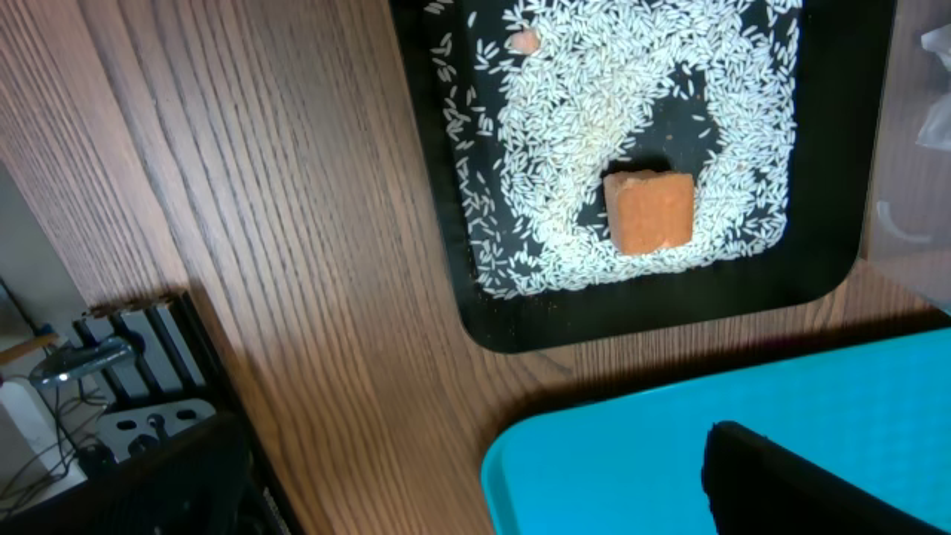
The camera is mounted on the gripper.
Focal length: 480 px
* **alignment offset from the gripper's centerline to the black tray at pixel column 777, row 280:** right by 16.5 cm; down by 4.9 cm
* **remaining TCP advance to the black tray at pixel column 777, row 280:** 16.3 cm
